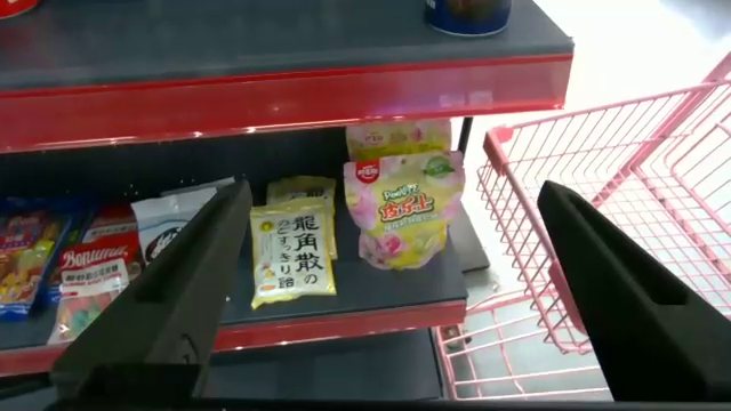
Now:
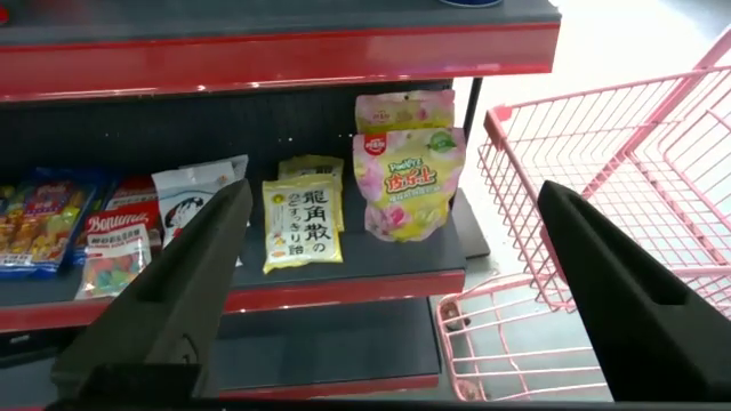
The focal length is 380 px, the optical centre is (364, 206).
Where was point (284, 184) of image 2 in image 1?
[273, 209]
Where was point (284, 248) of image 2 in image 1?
[274, 281]
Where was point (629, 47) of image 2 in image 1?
[623, 48]
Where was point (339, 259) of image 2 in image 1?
[333, 291]
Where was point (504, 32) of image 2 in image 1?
[511, 65]
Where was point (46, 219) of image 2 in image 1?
[17, 255]
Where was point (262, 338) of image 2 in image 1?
[255, 365]
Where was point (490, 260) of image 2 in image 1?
[490, 273]
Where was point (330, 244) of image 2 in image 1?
[323, 275]
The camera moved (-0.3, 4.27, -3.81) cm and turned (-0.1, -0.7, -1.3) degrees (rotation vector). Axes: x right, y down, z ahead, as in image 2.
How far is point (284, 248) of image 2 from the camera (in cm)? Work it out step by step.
Match in image 1: (274, 281)
Lens distortion: small
With the camera's turn undone = (274, 281) rotated by (0.1, 0.7, 1.3) degrees = (277, 278)
Disparity in y = 278 - 248 = 30 px
Pixels from centre = 278 - 206 = 72 px
Depth = (focal length * move down - pixels from centre * move ahead) / disparity = (380 * 4.27 - 72 * (-3.81)) / 30 = (1622.6 - (-274.32)) / 30 = 1896.92 / 30 = 63.2 cm
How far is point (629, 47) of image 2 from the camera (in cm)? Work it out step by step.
Match in image 1: (623, 48)
Lens distortion: small
With the camera's turn undone = (623, 48) rotated by (0.1, 0.7, 1.3) degrees = (634, 52)
Disparity in x = 634 - 629 = 5 px, too small to triangulate
Depth: about 212.9 cm
